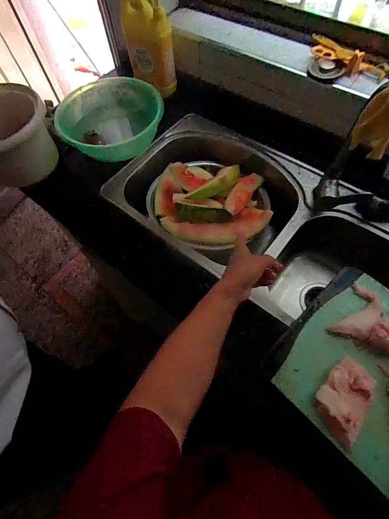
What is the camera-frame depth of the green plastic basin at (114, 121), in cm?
79.3
